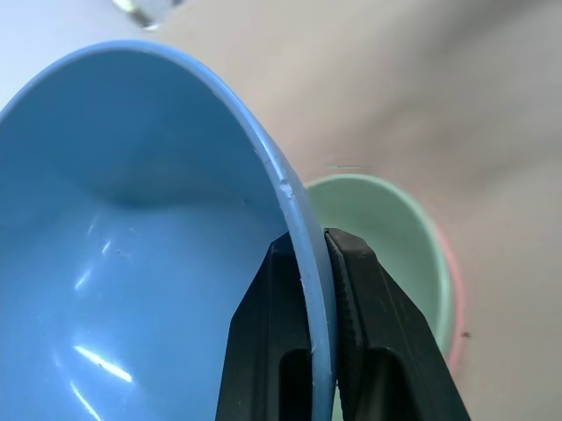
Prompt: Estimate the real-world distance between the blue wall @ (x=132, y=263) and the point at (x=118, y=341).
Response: 3.3 centimeters

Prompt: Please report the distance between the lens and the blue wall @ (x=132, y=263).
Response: 14.4 centimeters

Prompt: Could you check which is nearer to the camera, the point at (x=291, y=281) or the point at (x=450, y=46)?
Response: the point at (x=291, y=281)

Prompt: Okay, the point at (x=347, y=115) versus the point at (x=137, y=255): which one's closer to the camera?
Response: the point at (x=137, y=255)

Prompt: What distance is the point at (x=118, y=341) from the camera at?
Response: 14.3 centimeters

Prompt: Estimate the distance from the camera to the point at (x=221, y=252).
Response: 12.4 centimeters

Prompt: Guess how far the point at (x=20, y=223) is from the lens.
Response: 14.2 centimeters

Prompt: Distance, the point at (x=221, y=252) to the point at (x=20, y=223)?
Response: 8.9 centimeters

